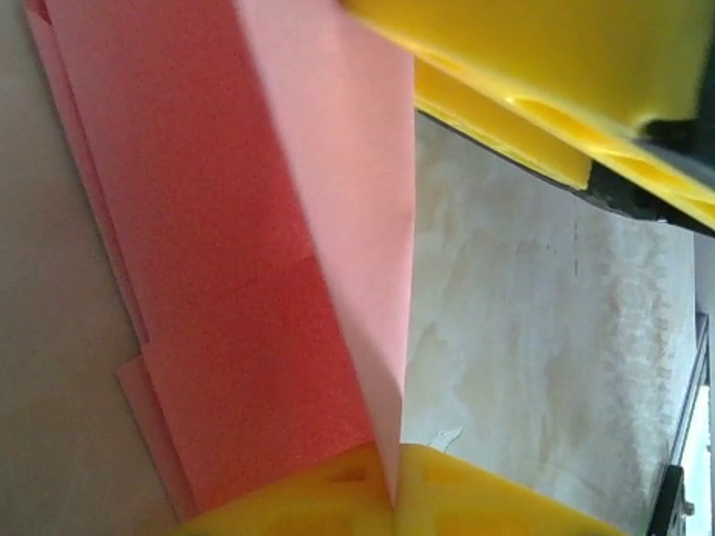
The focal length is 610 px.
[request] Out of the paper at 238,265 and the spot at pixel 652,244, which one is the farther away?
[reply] the spot at pixel 652,244
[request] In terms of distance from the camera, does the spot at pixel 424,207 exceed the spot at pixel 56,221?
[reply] yes
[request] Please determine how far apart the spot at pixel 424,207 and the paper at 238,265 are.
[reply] 2.5 inches
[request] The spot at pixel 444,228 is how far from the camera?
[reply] 5.7 inches
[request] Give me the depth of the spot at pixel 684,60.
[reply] 1.8 inches
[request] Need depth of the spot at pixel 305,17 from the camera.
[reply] 2.6 inches
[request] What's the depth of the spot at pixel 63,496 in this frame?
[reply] 2.9 inches
